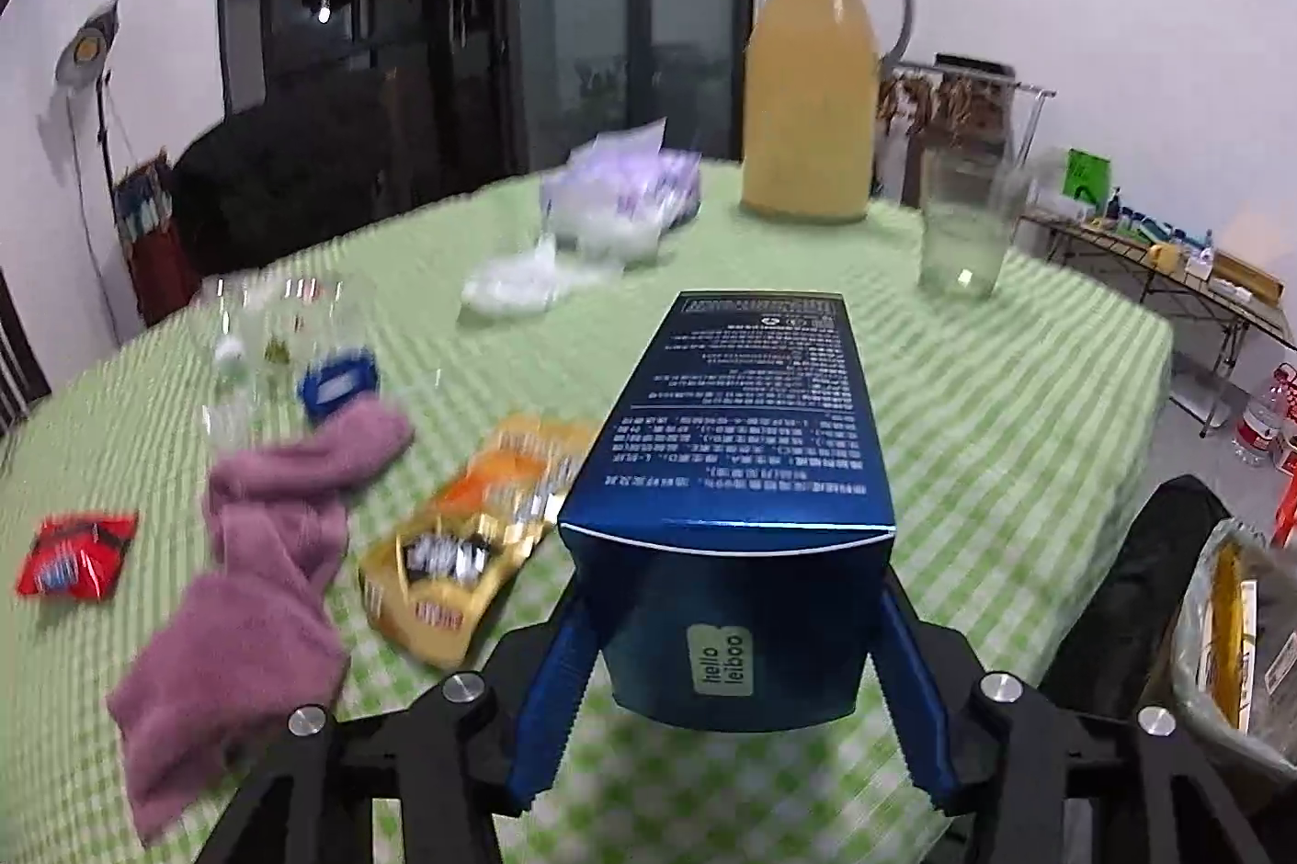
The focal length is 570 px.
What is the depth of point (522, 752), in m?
0.066
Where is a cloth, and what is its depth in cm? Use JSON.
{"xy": [283, 562], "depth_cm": 14.9}
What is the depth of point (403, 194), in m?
0.955
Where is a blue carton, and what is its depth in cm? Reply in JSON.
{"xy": [727, 516], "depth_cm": 9.0}
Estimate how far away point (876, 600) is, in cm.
9.6
